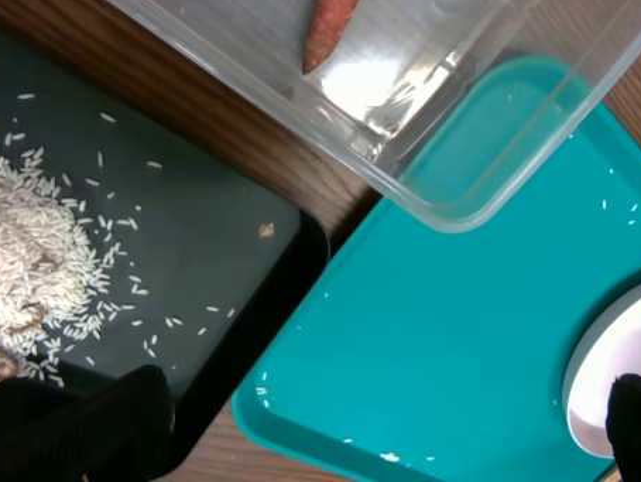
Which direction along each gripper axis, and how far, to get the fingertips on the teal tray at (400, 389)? Right by 7 mm; down by 178 mm; forward by 177 mm
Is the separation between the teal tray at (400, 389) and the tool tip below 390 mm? Yes
